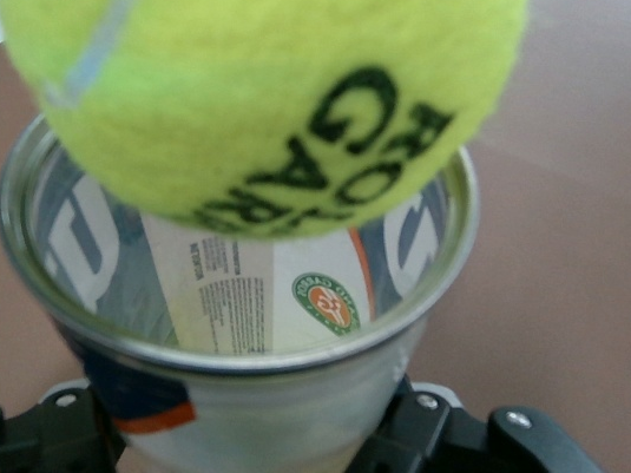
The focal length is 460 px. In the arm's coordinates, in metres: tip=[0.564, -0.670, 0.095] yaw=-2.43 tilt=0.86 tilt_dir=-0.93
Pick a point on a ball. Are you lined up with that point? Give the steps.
Ball: at (261, 60)
Where the gripper would land, going straight down: (255, 445)
Offset right in the picture ≈ -0.001 m
Offset up in the picture ≈ -0.019 m (as if seen from straight overhead; perspective puts the point's pixel above the landing spot)
Picture right, in the arm's axes = (cos(yaw), sin(yaw)) = (cos(-2.43), sin(-2.43)) = (-0.757, -0.653)
Picture up, in the arm's axes = (-sin(yaw), cos(yaw)) = (0.653, -0.757)
Move = offset right × picture right + offset up × picture up = -0.001 × (-0.757, -0.653) + (-0.019) × (0.653, -0.757) = (-0.012, 0.015) m
Goal = tip + move = (0.564, -0.670) + (-0.012, 0.015) = (0.552, -0.655) m
Distance to move = √((-0.012)² + 0.015²) = 0.019 m
Lined up (within 0.02 m)? 0.019 < 0.02, so yes
